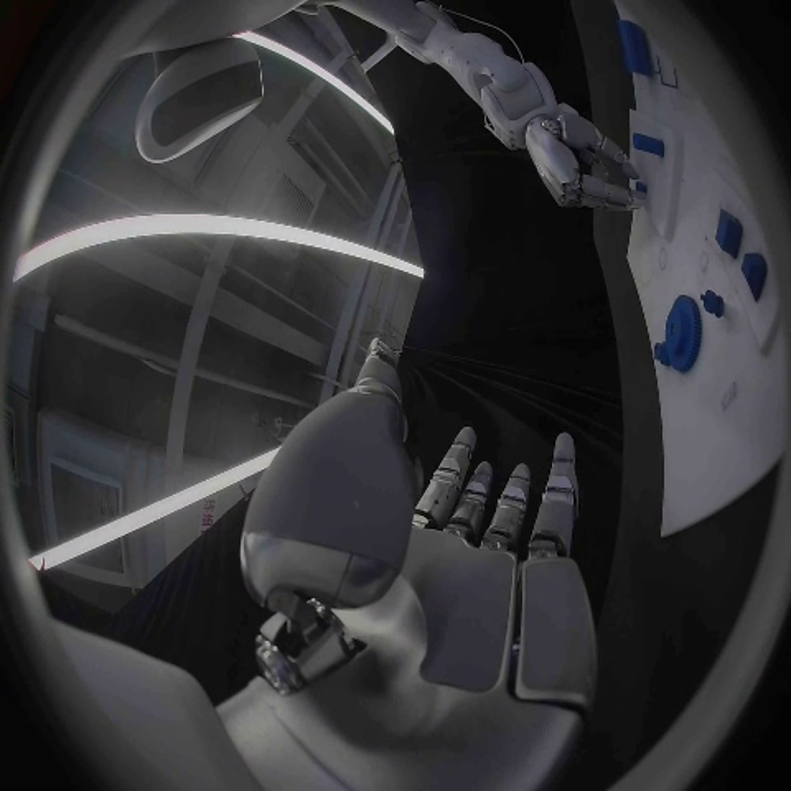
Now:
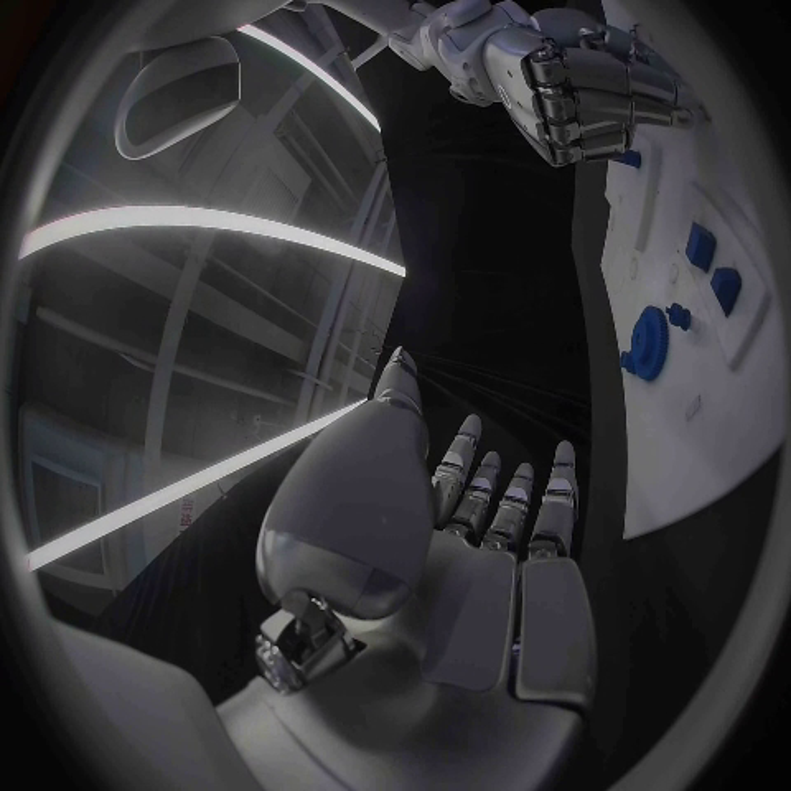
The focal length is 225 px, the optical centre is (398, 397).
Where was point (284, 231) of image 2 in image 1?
[300, 236]
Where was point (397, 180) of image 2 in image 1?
[413, 180]
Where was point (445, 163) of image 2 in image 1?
[461, 161]
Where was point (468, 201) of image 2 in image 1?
[485, 198]
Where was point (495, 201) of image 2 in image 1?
[512, 197]
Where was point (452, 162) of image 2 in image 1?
[467, 159]
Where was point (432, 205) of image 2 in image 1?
[449, 203]
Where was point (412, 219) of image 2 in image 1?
[429, 219]
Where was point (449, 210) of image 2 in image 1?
[466, 208]
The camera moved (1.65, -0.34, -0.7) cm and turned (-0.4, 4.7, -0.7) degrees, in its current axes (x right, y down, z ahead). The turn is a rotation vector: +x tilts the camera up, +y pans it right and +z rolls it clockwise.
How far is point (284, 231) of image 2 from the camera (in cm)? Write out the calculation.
Same point in image 1: (300, 236)
Lens distortion: too large to triangulate
Depth by eye ≈ 126.5 cm
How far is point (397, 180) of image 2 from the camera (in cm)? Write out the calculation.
Same point in image 1: (413, 180)
Lens distortion: small
With the camera's turn undone = (413, 180) rotated by (0.4, -4.7, 0.7) degrees = (397, 178)
Disparity in y = 178 - 180 = -2 px, too small to triangulate
Depth by eye ≈ 120.3 cm
